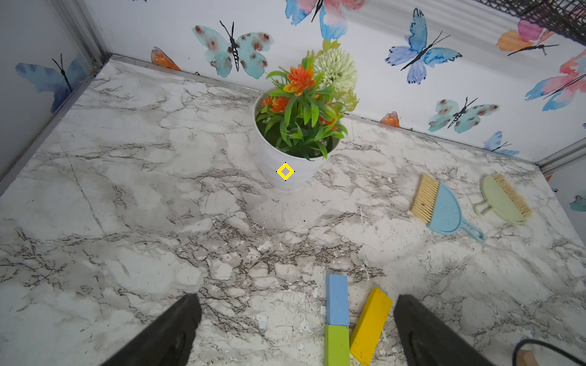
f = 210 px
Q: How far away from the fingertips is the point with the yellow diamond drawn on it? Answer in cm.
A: 20.4 cm.
